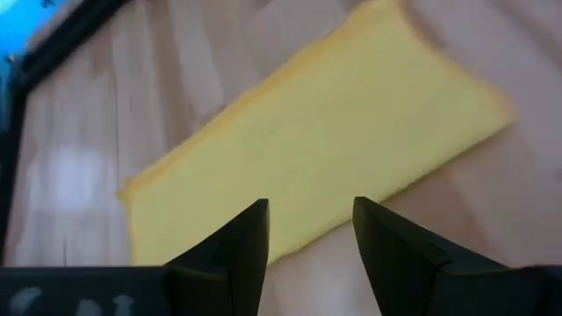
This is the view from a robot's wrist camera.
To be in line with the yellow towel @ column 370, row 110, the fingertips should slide 2 in right.
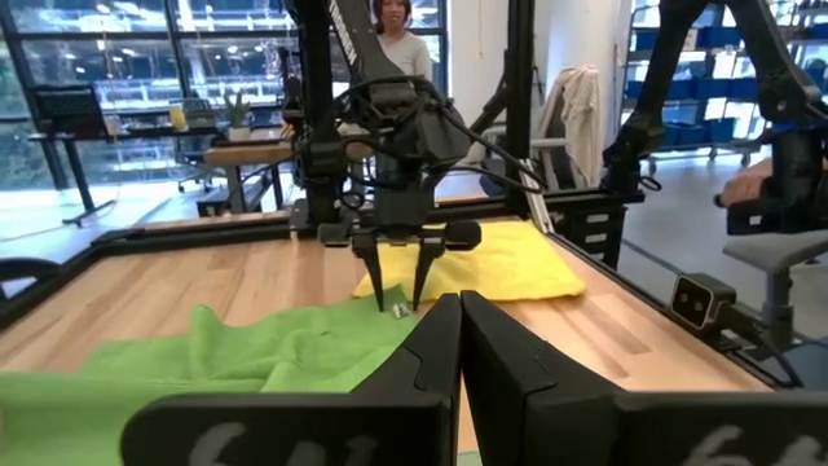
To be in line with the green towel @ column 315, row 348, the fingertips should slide 4 in left.
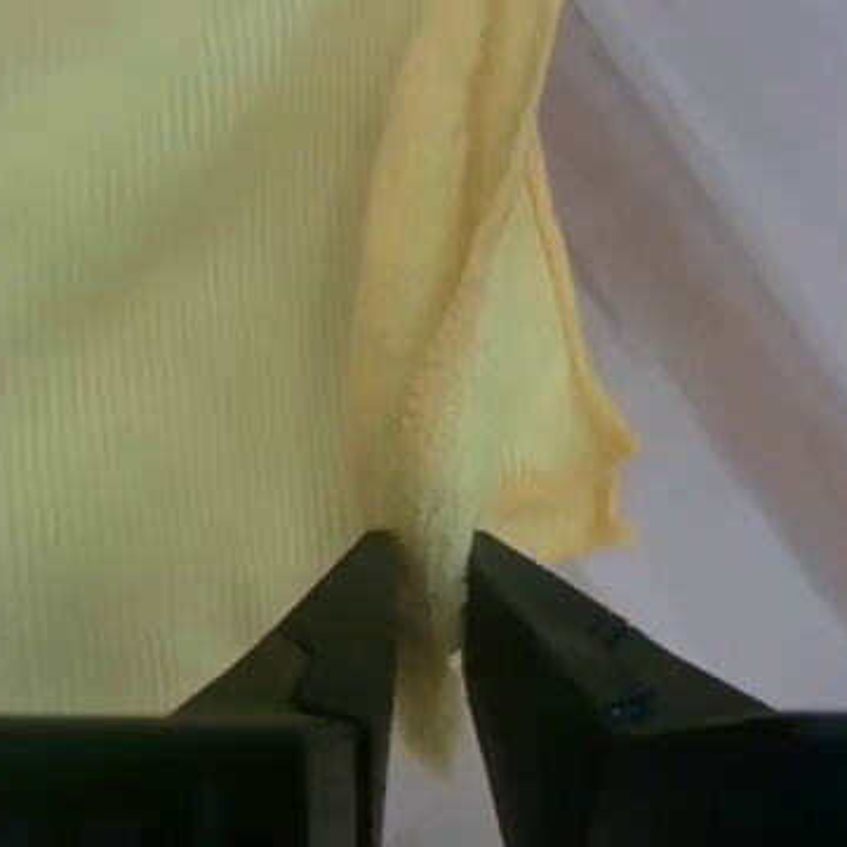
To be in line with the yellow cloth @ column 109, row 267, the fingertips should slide 2 in left.
